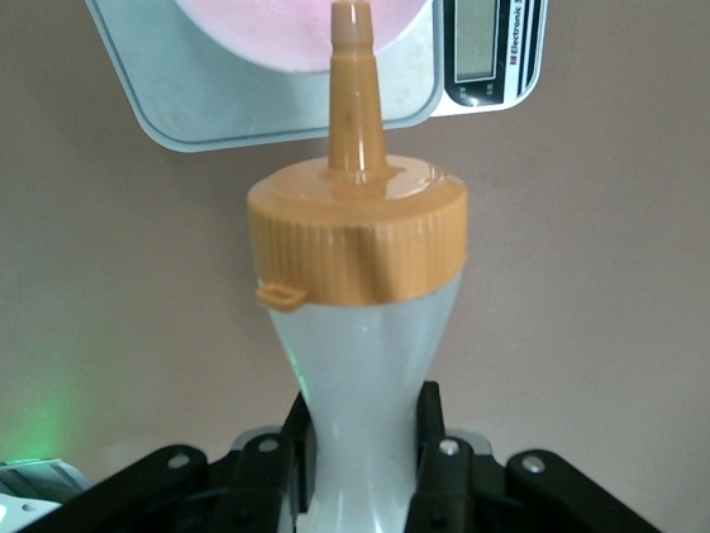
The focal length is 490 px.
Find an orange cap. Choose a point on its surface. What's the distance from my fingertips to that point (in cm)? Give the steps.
Where the fingertips would meet: at (373, 409), depth ≈ 16.4 cm
Orange cap: at (356, 225), depth ≈ 9.6 cm
Forward = object depth - fingertip depth = 9.6 - 16.4 = -6.8 cm
Right of the fingertips ≈ 0.1 cm
Down from the fingertips ≈ -6.1 cm
Straight-line distance = √(forward² + right² + down²) = √((-6.8)² + 0.1² + (-6.1)²) = 9.1 cm
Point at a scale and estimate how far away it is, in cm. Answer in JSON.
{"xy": [468, 58], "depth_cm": 24.5}
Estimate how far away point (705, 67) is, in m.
0.284
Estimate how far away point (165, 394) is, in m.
0.417
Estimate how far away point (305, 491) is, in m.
0.127
